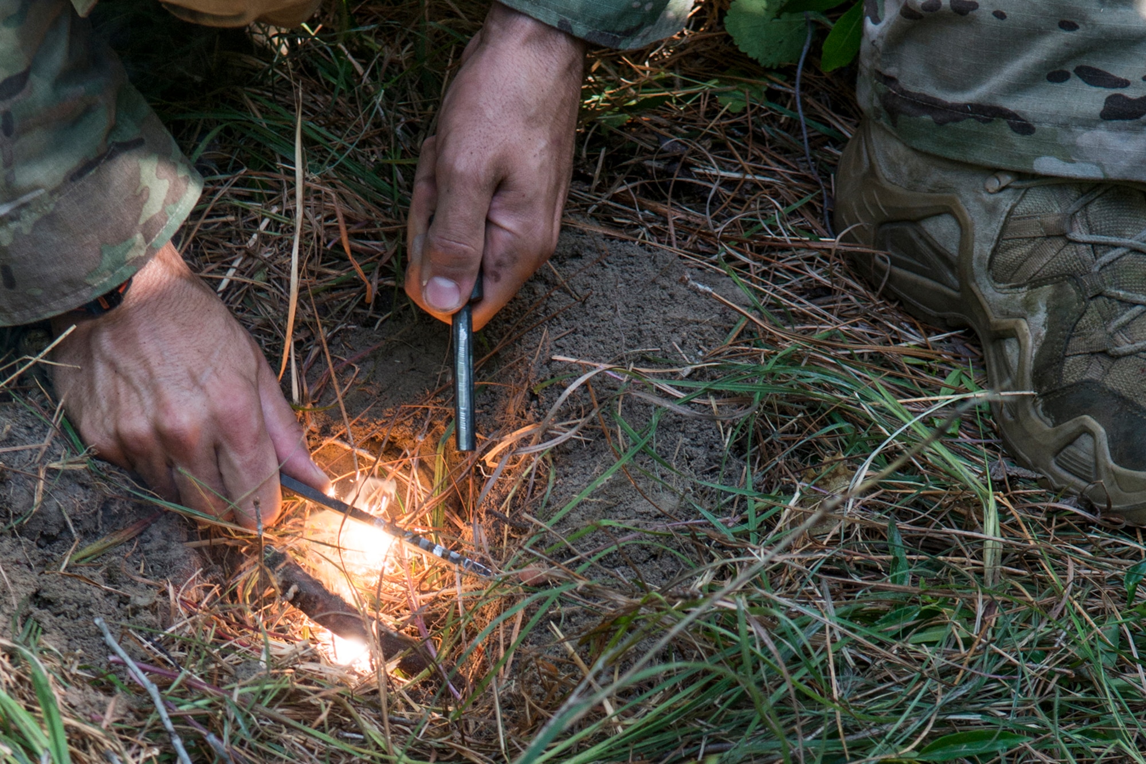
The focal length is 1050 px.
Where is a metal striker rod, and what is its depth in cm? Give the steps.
Position in the image: (386, 527)
Edge pixels: (278, 478), (491, 575)
Size in pixels = √((491 - 278)² + (575 - 478)²) = 234 px
True size ≈ 11.5 cm
Distance = focal length · true size / size in pixels = 1050 · 11.5 / 234 = 51.6 cm
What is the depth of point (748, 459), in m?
0.505
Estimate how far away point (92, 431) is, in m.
0.500
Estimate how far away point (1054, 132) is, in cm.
52.4
